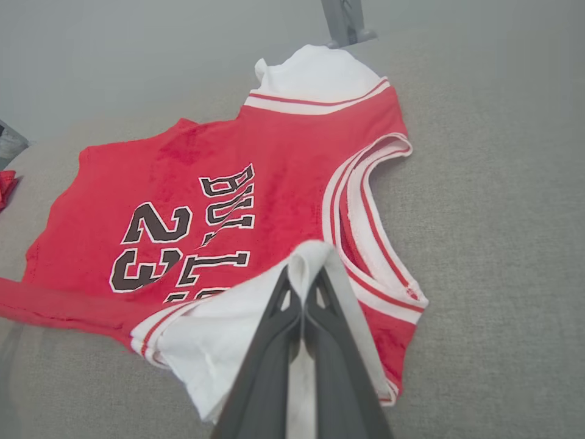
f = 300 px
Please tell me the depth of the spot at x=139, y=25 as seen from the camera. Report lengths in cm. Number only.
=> 65.5
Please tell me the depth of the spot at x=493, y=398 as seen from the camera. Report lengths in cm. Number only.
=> 15.3
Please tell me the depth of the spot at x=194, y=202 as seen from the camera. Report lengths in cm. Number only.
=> 29.5
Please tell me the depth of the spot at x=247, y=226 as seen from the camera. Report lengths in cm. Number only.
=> 24.2
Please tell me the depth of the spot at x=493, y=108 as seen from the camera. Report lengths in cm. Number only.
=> 24.9
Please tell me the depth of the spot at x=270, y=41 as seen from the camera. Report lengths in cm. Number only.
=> 66.2
